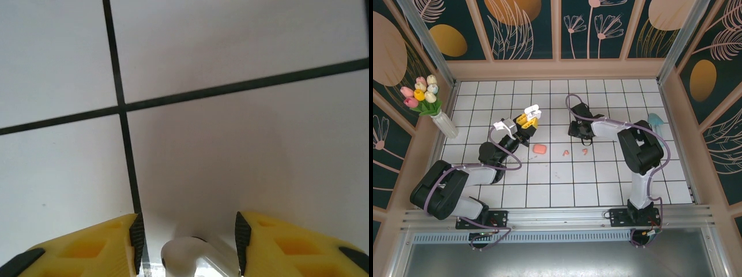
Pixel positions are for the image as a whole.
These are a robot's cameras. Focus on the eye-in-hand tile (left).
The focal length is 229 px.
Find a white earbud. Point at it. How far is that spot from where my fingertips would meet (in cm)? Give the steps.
Where the fingertips would meet: at (189, 225), depth ≈ 9.3 cm
White earbud: at (186, 254), depth ≈ 9.2 cm
Ahead = object depth − fingertip depth = 9.2 − 9.3 = -0.1 cm
Right of the fingertips ≈ -0.1 cm
Down from the fingertips ≈ 1.2 cm
Straight-line distance = √(ahead² + right² + down²) = √((-0.1)² + (-0.1)² + 1.2²) = 1.2 cm
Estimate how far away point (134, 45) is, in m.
0.102
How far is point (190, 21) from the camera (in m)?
0.095
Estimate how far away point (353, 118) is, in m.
0.082
